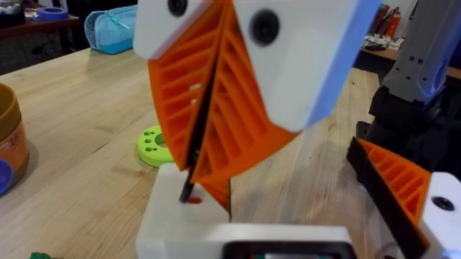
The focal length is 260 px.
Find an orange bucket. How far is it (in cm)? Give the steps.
Location: (11, 137)
Edge pixels: (14, 92), (14, 184)
Size in the image = 184 − 92 = 92 px
Actual size ≈ 11.3 cm
Depth = focal length × actual size / size in the image = 260 × 11.3 / 92 = 31.9 cm
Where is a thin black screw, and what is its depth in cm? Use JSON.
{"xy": [187, 189], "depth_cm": 15.6}
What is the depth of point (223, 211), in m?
0.16
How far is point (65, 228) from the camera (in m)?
0.29
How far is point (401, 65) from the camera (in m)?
0.38
